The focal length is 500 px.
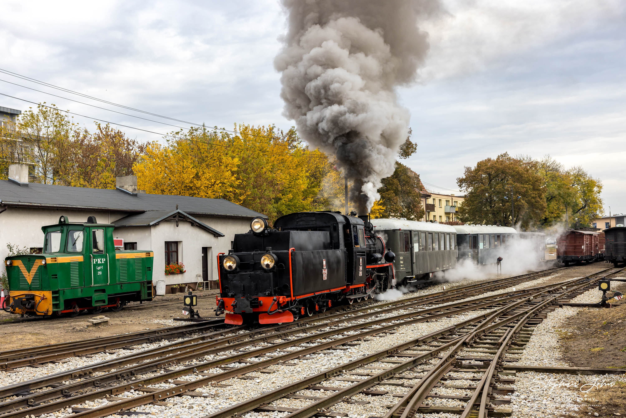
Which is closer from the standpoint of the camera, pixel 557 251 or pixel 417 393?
pixel 417 393

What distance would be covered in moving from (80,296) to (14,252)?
486cm

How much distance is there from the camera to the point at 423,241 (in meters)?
21.9

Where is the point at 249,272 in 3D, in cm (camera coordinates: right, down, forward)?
(-142, 143, 1120)

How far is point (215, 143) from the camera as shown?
119 feet

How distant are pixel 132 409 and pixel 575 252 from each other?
37694 millimetres

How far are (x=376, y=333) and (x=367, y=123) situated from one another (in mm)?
9343

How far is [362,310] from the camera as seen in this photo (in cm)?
1419

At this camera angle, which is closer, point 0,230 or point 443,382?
point 443,382

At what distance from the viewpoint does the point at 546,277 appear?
27.9m

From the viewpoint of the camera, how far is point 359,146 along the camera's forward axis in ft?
60.3

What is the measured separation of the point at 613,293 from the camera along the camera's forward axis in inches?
666

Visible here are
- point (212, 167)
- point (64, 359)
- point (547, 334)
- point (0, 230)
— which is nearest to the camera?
point (64, 359)

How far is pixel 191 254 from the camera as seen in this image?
2314cm

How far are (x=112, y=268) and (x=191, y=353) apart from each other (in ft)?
25.8

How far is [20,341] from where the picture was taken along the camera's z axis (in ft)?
35.0

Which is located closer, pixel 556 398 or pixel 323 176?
pixel 556 398

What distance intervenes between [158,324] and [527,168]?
51.9m

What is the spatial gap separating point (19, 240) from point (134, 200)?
6.45m

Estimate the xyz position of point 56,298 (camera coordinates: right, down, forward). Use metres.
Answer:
(-7.02, 2.45, 13.68)

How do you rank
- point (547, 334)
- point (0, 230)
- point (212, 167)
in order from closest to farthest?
point (547, 334) → point (0, 230) → point (212, 167)

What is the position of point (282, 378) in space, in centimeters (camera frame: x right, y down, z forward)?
(-44, 243, 717)

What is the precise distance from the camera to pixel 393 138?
19.9 metres
